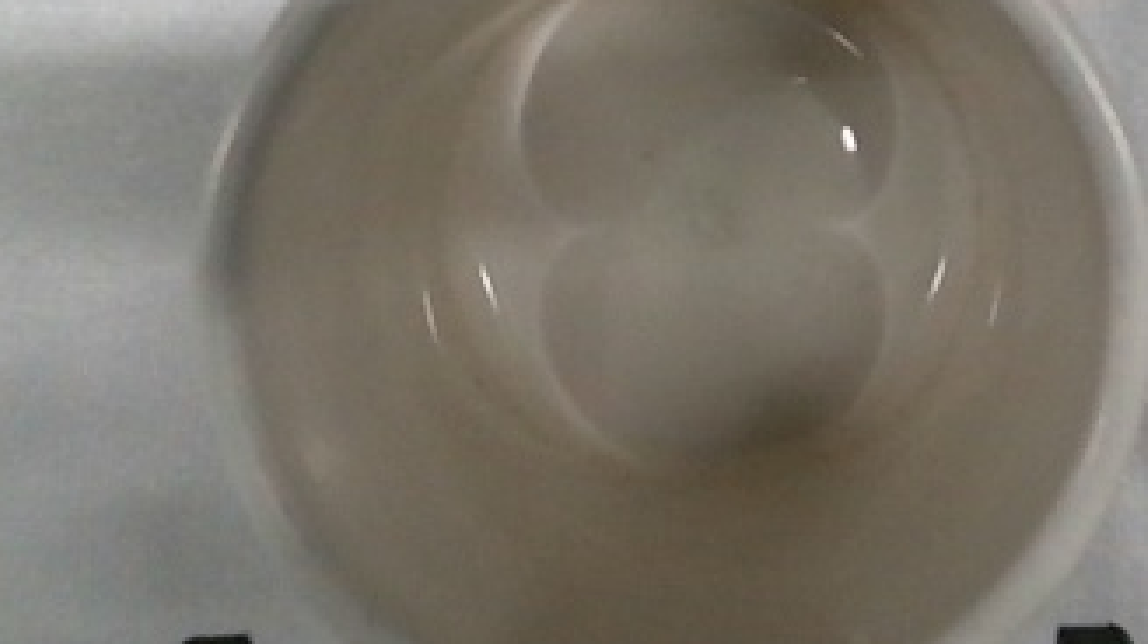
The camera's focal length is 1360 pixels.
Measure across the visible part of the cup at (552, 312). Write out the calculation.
Actual span ≈ 13.0 cm
Edges: (233, 368), (1143, 209)
Span in pixels = √((1143 − 233)² + (368 − 209)²) = 924 px
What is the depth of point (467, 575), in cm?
16.7
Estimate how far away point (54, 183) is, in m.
0.219
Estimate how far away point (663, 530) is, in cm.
19.6
